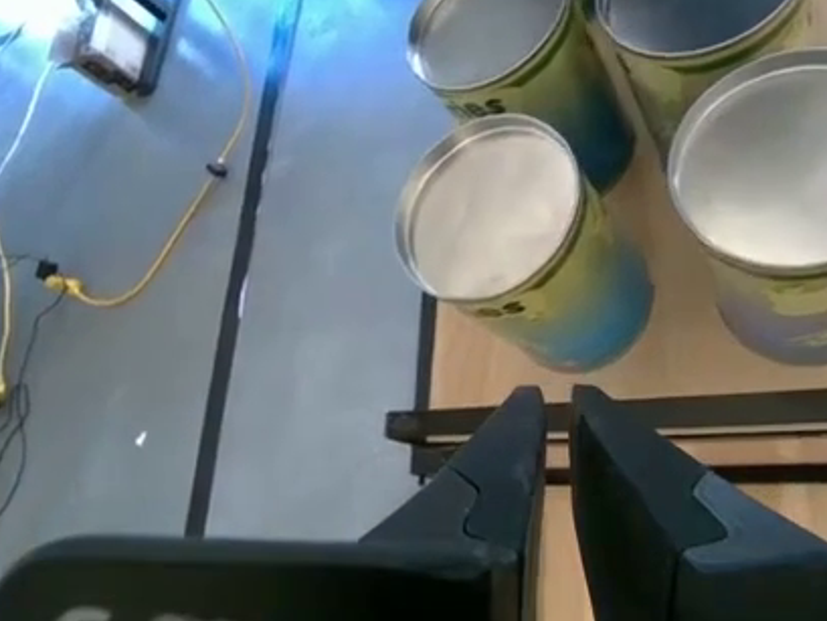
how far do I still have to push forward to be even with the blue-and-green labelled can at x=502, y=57 The blue-and-green labelled can at x=502, y=57 is 15.9 cm ahead.
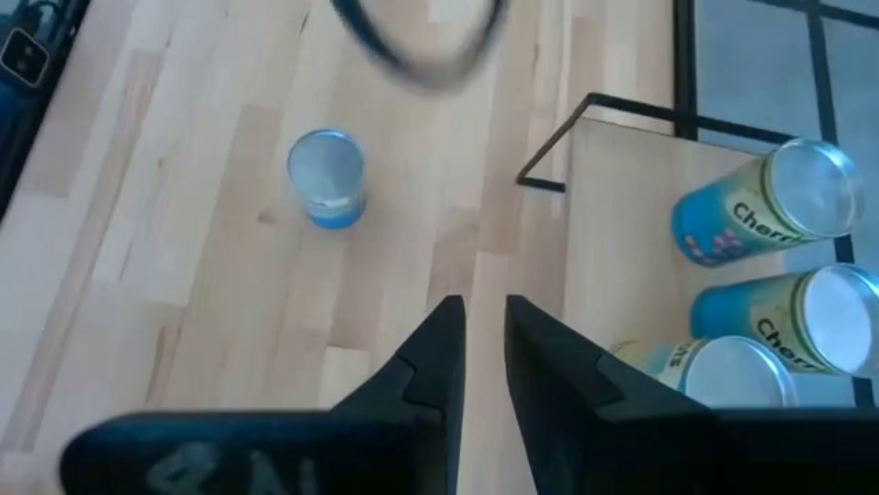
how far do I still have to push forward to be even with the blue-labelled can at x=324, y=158 The blue-labelled can at x=324, y=158 is 30.1 cm ahead.
